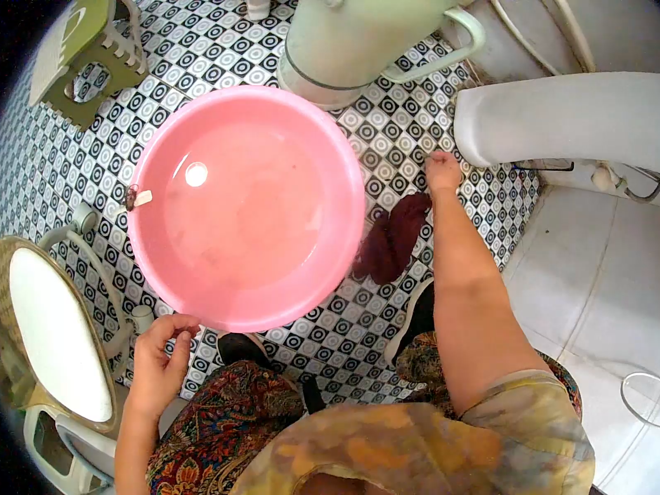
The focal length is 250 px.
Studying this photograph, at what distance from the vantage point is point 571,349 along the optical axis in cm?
32.5

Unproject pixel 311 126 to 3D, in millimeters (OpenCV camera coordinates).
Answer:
(-33, -184, 355)

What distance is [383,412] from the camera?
8.03 inches

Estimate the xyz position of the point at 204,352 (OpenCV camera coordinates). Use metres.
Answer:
(-0.260, 0.205, 0.437)

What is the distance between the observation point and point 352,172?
345 millimetres

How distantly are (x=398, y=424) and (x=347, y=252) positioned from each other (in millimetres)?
246

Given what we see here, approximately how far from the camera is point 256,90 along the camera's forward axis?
0.29 m

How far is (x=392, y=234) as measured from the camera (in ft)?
1.58

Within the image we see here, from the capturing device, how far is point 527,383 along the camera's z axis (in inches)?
4.88

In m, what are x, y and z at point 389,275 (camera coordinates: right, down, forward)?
(0.119, 0.055, 0.500)

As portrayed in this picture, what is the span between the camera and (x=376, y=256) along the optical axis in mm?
485

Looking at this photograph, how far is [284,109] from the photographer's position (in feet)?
1.06

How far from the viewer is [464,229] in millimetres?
309
